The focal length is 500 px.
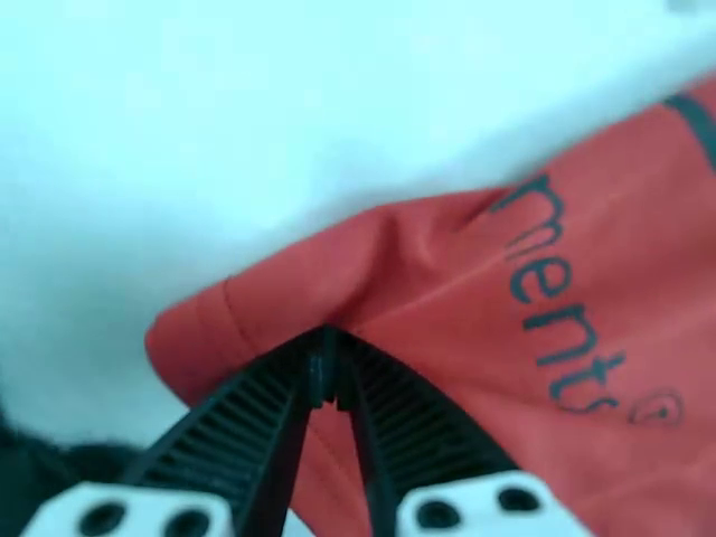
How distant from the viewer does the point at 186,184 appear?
0.322ft

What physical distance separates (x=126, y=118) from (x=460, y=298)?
0.256ft

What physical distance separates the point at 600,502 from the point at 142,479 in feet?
0.417

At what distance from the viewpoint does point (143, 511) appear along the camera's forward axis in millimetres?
71

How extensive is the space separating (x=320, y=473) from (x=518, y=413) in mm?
55

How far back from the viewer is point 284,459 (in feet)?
0.319

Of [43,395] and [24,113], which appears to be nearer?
[24,113]

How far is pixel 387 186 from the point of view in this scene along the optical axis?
0.102 m

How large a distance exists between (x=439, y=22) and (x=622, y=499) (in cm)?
13.8

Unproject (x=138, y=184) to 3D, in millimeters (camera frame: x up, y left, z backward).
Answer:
(16, 42, -97)

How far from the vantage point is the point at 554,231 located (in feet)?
0.359

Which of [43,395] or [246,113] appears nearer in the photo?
[246,113]

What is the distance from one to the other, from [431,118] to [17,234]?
8.4cm

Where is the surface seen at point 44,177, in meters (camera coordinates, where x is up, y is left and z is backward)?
(0.017, 0.059, -0.095)

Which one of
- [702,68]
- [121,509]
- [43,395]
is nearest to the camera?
[121,509]

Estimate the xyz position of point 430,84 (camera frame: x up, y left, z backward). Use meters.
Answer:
(0.033, -0.013, -0.093)

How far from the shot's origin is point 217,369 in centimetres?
11.9

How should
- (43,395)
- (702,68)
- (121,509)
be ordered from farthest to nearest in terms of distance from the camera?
(43,395)
(702,68)
(121,509)

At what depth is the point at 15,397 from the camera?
0.118m

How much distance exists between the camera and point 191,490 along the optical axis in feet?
0.260

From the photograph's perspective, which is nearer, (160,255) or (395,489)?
(395,489)

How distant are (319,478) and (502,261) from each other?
7.6cm

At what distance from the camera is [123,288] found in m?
0.107
